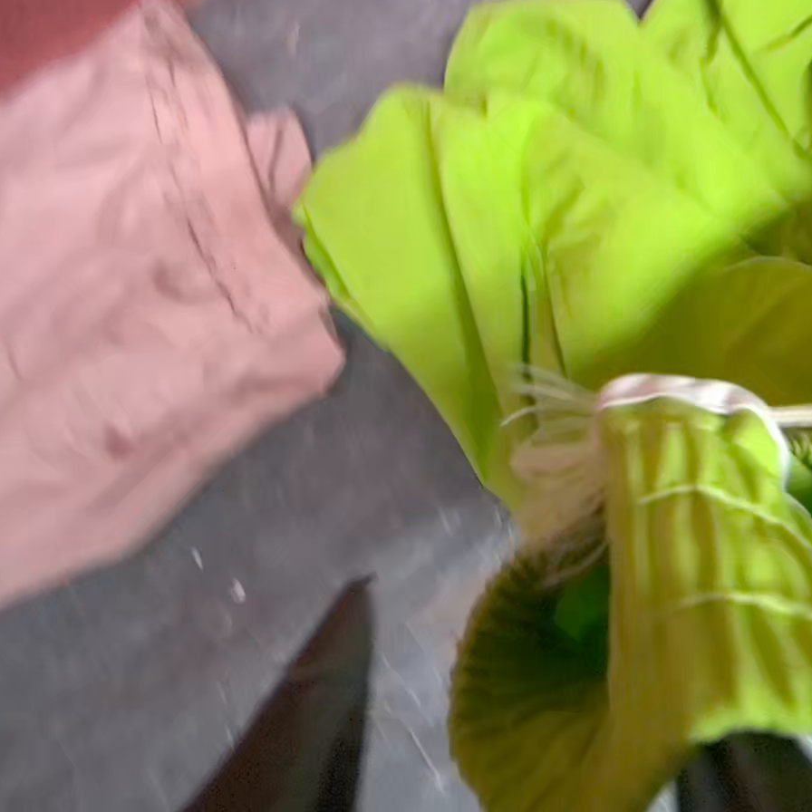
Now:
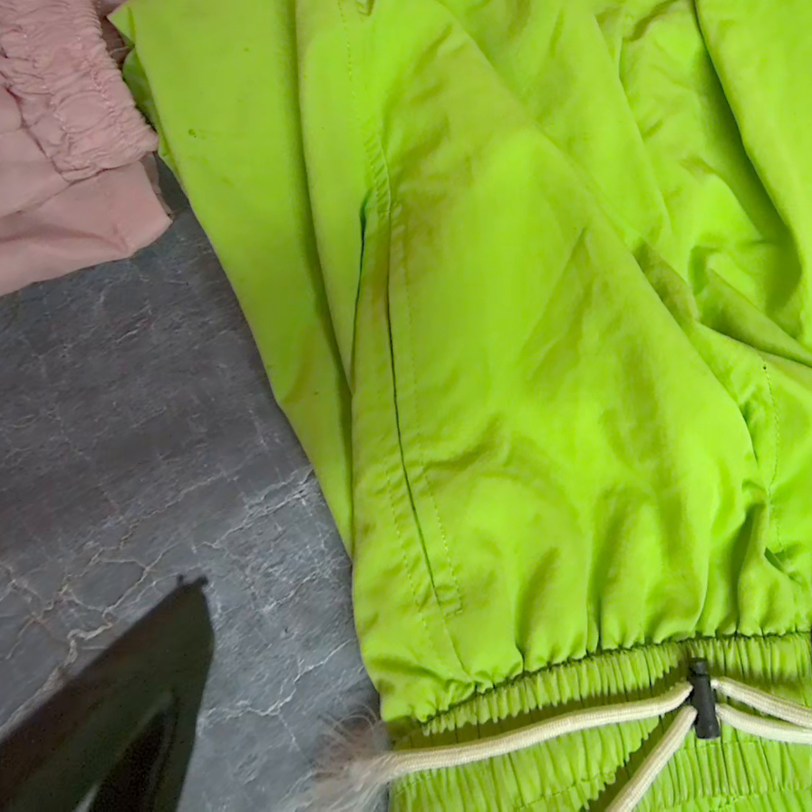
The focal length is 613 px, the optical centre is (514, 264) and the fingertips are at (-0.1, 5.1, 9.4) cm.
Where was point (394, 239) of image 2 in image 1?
[553, 288]
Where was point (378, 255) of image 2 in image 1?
[540, 307]
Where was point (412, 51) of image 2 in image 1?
[529, 136]
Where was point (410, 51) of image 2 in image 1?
[526, 137]
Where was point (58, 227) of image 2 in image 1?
[270, 380]
